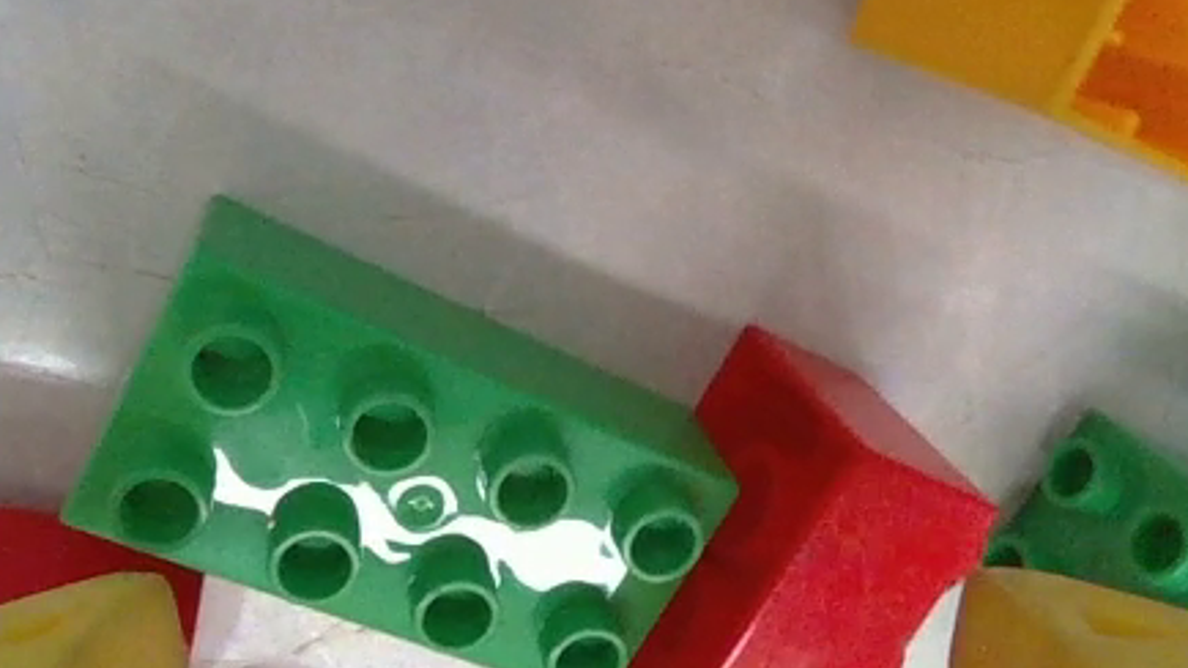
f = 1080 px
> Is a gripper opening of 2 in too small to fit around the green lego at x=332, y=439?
Nope.
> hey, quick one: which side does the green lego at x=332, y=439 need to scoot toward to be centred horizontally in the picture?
Right.
